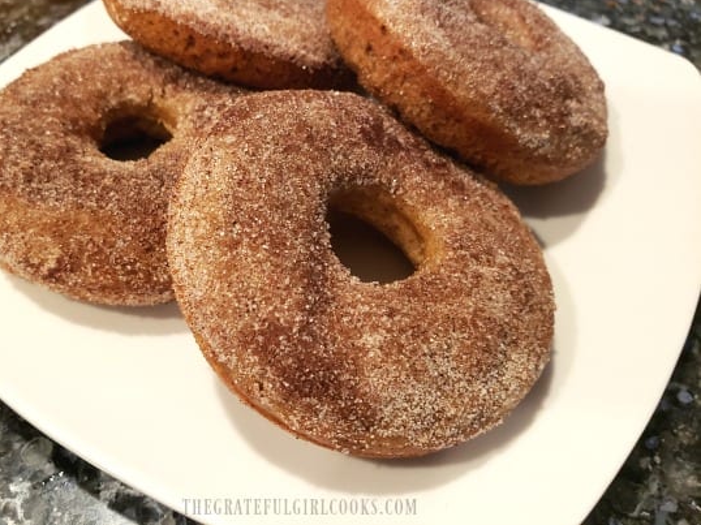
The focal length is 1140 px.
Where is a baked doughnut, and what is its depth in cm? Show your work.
Position in the image: (338, 317)
Edges: (194, 153), (515, 403)
Size in the image = √((515 − 194)² + (403 − 153)²) = 407 px
Actual size ≈ 7.7 cm
Depth = focal length × actual size / size in the image = 1140 × 7.7 / 407 = 21.6 cm
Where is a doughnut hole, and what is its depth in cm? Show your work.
Position in the image: (374, 235)
Edges: (331, 196), (413, 271)
Size in the image = √((413 − 331)² + (271 − 196)²) = 111 px
Actual size ≈ 2.4 cm
Depth = focal length × actual size / size in the image = 1140 × 2.4 / 111 = 24.6 cm
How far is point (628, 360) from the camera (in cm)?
22.7
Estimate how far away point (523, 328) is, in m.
0.22
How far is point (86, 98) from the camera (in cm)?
25.0
